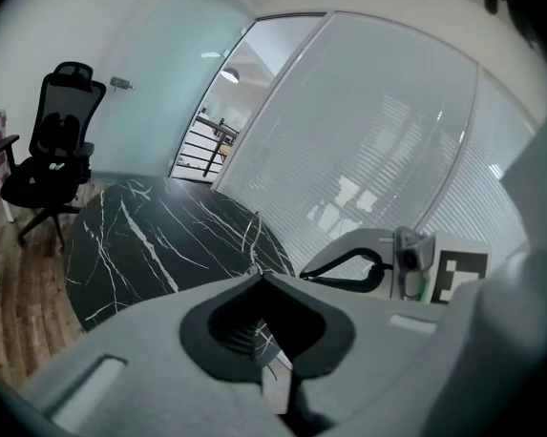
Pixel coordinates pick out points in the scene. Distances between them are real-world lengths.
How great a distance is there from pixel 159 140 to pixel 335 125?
167.2 centimetres

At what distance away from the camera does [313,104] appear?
66.8cm

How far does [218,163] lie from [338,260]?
2.501 meters

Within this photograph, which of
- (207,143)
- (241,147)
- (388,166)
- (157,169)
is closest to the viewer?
(388,166)

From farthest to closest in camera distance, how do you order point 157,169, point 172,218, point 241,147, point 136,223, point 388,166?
point 157,169 → point 241,147 → point 388,166 → point 172,218 → point 136,223

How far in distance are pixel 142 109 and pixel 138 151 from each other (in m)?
0.442

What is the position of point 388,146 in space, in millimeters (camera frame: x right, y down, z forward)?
(547, -324, 538)

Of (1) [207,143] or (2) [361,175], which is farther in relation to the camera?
(1) [207,143]

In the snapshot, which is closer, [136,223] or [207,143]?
[136,223]

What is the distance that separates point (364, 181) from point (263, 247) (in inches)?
21.93

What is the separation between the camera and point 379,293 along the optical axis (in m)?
0.130

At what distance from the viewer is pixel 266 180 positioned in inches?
33.02

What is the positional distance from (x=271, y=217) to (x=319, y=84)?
854 mm

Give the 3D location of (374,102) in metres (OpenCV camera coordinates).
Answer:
(0.533, -0.573, 0.523)

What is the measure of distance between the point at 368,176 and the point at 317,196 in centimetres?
26.7

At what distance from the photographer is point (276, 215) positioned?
825mm

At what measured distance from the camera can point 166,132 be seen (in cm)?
114.4

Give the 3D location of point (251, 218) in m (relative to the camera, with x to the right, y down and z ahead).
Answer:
(-0.120, -0.002, 0.786)

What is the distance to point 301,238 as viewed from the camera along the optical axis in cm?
76.9

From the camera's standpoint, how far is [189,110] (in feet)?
3.820

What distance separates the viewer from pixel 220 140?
1950 mm

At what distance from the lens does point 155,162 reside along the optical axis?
1.272 meters

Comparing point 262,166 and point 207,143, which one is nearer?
point 262,166
